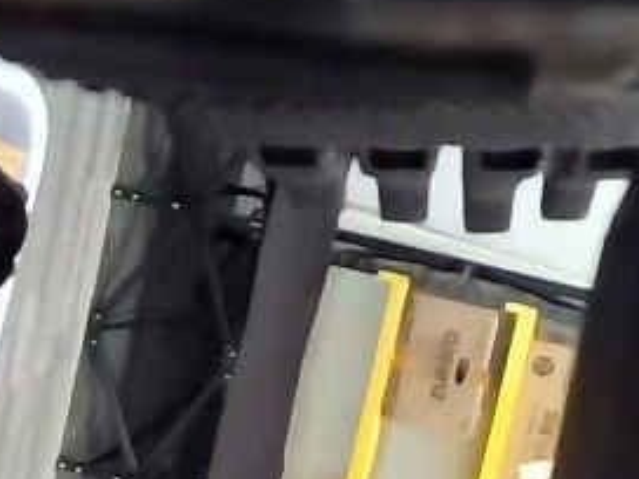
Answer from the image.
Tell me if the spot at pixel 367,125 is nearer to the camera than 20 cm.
yes

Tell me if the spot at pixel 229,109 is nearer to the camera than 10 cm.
yes

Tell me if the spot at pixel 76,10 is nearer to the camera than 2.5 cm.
no

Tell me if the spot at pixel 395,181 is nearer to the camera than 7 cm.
no

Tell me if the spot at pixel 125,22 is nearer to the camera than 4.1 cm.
no

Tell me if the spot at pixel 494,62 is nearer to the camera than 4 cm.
no

